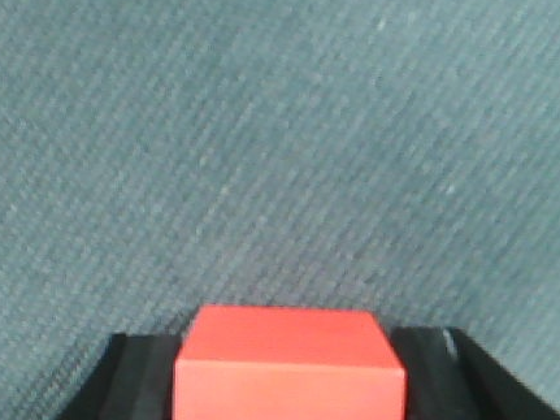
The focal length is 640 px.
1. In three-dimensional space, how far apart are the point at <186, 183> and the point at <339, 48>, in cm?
Looks like 4.0 cm.
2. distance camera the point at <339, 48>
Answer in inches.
Somewhere near 4.9 in.
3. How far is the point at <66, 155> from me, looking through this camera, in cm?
Roughly 12.3 cm.
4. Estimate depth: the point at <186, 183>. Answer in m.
Looks like 0.125 m.
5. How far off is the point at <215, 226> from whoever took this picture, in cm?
12.6 cm from the camera.
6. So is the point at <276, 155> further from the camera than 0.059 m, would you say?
Yes.
